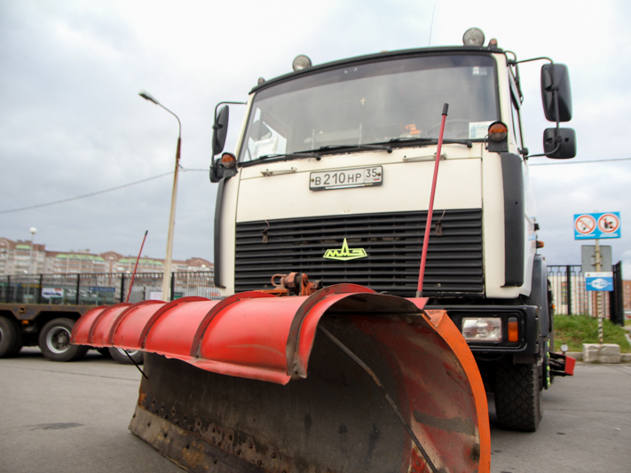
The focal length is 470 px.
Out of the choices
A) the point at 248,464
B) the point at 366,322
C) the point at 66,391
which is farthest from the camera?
the point at 66,391

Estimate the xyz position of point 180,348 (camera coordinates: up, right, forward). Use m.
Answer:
(-0.49, -0.60, 2.08)

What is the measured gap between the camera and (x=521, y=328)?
2.81 m

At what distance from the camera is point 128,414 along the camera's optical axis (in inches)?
184

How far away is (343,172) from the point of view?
356 cm

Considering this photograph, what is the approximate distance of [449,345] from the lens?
1.68 meters

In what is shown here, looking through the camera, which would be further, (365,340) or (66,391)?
(66,391)

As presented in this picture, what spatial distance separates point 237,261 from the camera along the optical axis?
3.94 metres

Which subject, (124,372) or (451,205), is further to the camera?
(124,372)

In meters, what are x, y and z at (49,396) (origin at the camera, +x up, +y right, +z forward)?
(-1.93, -3.21, 5.72)

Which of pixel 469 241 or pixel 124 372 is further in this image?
pixel 124 372

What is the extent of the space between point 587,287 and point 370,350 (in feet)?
30.8

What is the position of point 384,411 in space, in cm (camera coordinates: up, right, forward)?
(-77, 30, 203)

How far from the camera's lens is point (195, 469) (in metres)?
2.66

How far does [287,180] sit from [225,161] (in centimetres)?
75

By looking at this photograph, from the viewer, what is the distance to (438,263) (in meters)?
3.15

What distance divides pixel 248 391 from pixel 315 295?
4.30 ft

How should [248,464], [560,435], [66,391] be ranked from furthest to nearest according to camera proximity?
1. [66,391]
2. [560,435]
3. [248,464]

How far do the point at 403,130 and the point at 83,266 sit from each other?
8689cm

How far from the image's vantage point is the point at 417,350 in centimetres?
180

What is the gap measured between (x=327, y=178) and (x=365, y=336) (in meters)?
1.90

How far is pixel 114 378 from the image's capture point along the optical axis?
730 cm

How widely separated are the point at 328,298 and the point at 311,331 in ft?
0.49
